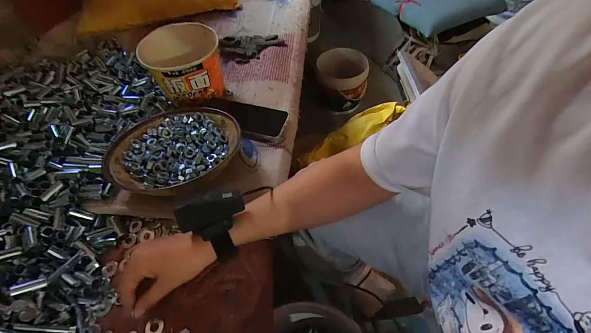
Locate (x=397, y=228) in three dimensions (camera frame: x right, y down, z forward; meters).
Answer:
(0.143, 0.088, 0.413)

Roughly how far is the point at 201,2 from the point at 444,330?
2.964 ft

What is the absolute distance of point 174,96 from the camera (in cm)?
55.3

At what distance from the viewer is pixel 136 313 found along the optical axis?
32.3 cm

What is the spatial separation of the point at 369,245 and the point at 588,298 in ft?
0.847

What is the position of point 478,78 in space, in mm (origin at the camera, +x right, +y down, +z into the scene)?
(135, -65, 217)

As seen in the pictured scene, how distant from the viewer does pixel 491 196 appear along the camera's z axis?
0.749 feet

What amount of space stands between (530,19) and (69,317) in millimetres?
544

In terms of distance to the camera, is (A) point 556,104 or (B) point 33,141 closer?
(A) point 556,104

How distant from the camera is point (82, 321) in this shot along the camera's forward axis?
0.359 m

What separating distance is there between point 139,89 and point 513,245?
0.664 meters

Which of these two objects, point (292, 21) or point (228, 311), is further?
point (292, 21)

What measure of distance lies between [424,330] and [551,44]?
739 mm

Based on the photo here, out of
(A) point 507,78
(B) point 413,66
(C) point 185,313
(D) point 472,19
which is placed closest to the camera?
(A) point 507,78

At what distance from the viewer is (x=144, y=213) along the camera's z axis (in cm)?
43.1

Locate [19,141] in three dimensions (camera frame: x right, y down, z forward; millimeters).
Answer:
(-429, -38, 456)

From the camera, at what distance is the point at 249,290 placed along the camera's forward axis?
0.398 metres

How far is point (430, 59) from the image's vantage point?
4.209ft

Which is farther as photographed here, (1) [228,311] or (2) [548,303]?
(1) [228,311]

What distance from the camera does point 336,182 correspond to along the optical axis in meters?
0.355

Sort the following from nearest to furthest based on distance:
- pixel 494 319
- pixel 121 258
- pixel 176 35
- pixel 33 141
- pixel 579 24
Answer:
pixel 579 24 < pixel 494 319 < pixel 121 258 < pixel 33 141 < pixel 176 35

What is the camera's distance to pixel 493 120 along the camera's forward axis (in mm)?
213

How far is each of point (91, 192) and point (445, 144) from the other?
0.474 metres
